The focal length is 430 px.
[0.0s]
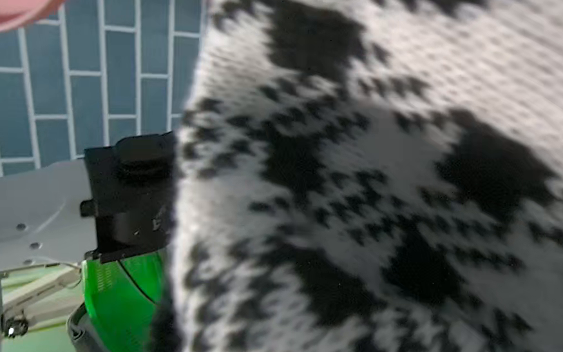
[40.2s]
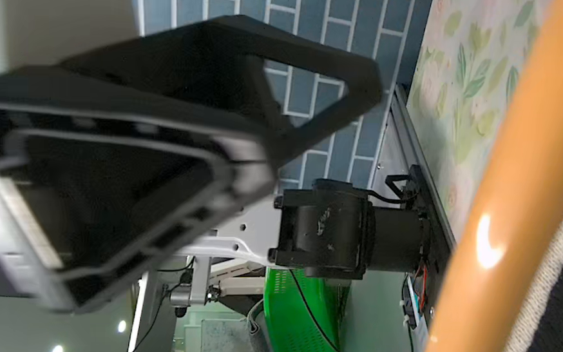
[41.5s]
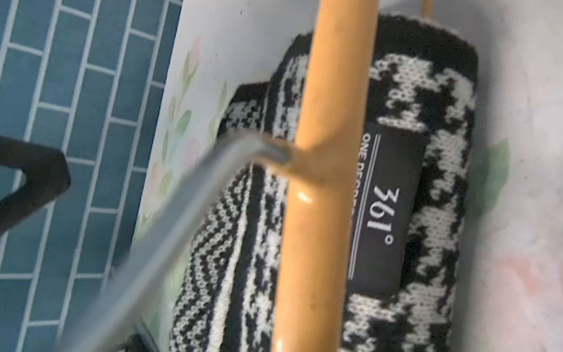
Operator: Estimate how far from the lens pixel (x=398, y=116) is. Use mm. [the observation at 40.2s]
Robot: 620 millimetres.
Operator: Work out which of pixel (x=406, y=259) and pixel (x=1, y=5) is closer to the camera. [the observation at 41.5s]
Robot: Pixel (x=406, y=259).
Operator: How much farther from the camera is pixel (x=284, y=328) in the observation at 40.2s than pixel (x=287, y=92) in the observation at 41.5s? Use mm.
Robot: 602 millimetres.
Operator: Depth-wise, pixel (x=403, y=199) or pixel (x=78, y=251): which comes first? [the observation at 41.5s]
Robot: Pixel (x=403, y=199).
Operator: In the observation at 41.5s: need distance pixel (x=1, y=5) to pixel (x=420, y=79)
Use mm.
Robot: 660 millimetres.
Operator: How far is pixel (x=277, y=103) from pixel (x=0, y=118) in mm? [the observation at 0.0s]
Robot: 692 millimetres.
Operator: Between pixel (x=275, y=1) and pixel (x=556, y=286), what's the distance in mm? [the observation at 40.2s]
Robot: 542 millimetres.
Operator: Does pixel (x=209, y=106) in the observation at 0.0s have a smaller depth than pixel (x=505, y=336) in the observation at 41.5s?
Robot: Yes.
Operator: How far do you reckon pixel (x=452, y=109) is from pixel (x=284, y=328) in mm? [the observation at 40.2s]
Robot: 533 millimetres.
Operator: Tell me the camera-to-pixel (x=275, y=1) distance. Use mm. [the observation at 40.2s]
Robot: 628 millimetres.
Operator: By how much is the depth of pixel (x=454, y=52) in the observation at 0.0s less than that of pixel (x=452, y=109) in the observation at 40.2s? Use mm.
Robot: 350 millimetres.
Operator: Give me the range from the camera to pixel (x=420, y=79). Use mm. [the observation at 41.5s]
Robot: 148 millimetres.
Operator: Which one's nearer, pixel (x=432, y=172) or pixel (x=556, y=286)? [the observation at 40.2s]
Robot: Pixel (x=556, y=286).
